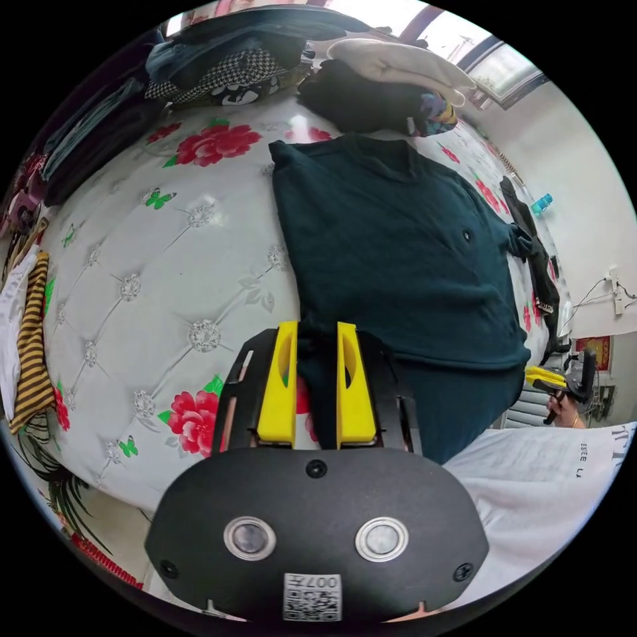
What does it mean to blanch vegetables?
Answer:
Boil briefly, then chill in cold water
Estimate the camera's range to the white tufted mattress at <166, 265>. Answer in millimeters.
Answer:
171 millimetres.
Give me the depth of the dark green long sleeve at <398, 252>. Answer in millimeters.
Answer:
223 millimetres.
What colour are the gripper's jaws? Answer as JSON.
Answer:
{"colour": "yellow"}
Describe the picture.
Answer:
A fisheye view shows a black gripper with yellow jaws over a dark garment laid on a flower-patterned surface, with piles of clothes around it.
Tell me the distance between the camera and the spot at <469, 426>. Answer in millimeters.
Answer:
233 millimetres.
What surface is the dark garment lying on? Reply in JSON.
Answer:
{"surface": "white bed-like surface with red flowers"}
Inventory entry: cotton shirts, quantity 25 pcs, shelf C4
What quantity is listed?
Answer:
25 pcs
